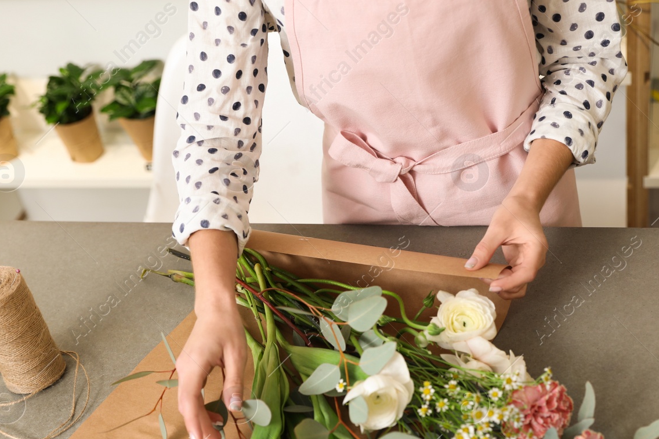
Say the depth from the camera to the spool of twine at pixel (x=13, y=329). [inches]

Looks like 28.0 in.

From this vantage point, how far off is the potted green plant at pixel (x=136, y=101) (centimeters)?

Maybe 162.1 cm.

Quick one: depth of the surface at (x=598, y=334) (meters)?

Roughly 0.699 m.

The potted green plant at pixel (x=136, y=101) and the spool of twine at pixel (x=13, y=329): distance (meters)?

Estimated: 0.994 m.

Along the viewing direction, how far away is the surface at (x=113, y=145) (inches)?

About 70.8 in from the camera.

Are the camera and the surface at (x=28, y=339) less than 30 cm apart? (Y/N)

N

